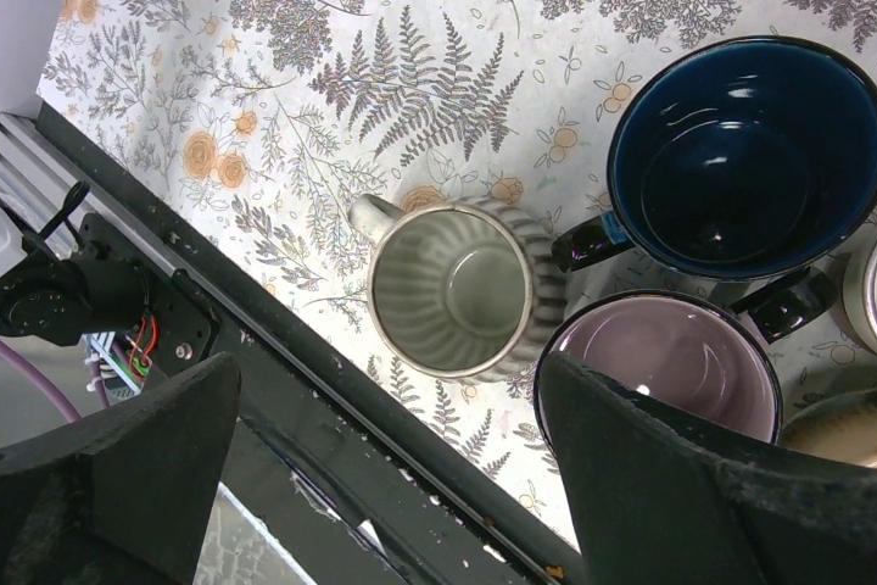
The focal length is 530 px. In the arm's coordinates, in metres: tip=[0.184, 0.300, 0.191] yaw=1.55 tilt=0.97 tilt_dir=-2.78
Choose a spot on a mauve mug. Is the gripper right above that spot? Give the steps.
Mauve mug: pixel (654, 338)
Going straight down, the gripper lands at: (505, 336)
Gap right in the image ≈ 0.060 m
Gap up in the image ≈ -0.003 m
Image right, in the arm's axes = (cos(yaw), sin(yaw)) = (cos(1.55), sin(1.55)) = (0.021, 1.000)
Image up, in the arm's axes = (-sin(yaw), cos(yaw)) = (-1.000, 0.021)
Move = gap right · image right + gap up · image up = 0.060 · (0.021, 1.000) + (-0.003) · (-1.000, 0.021) = (0.004, 0.060) m
Target = tip + move = (0.184, 0.300) + (0.004, 0.060) = (0.188, 0.360) m
Distance to move = √(0.004² + 0.060²) = 0.060 m
Lined up (within 0.02 m)? 0.060 ≥ 0.02, so no
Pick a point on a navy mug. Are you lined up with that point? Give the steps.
Navy mug: pixel (750, 161)
Going straight down, the gripper lands at: (505, 336)
Gap right in the image ≈ 0.102 m
Gap up in the image ≈ 0.083 m
Image right, in the arm's axes = (cos(yaw), sin(yaw)) = (cos(1.55), sin(1.55)) = (0.021, 1.000)
Image up, in the arm's axes = (-sin(yaw), cos(yaw)) = (-1.000, 0.021)
Move = gap right · image right + gap up · image up = 0.102 · (0.021, 1.000) + 0.083 · (-1.000, 0.021) = (-0.081, 0.104) m
Target = tip + move = (0.184, 0.300) + (-0.081, 0.104) = (0.103, 0.404) m
Distance to move = √((-0.081)² + 0.104²) = 0.132 m
Lined up (within 0.02 m)? 0.132 ≥ 0.02, so no
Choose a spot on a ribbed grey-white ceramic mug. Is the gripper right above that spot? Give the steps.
Ribbed grey-white ceramic mug: pixel (464, 287)
Going straight down, the gripper lands at: (505, 336)
Gap right in the image ≈ -0.048 m
Gap up in the image ≈ 0.025 m
Image right, in the arm's axes = (cos(yaw), sin(yaw)) = (cos(1.55), sin(1.55)) = (0.021, 1.000)
Image up, in the arm's axes = (-sin(yaw), cos(yaw)) = (-1.000, 0.021)
Move = gap right · image right + gap up · image up = -0.048 · (0.021, 1.000) + 0.025 · (-1.000, 0.021) = (-0.026, -0.047) m
Target = tip + move = (0.184, 0.300) + (-0.026, -0.047) = (0.158, 0.253) m
Distance to move = √((-0.026)² + (-0.047)²) = 0.054 m
Lined up (within 0.02 m)? 0.054 ≥ 0.02, so no
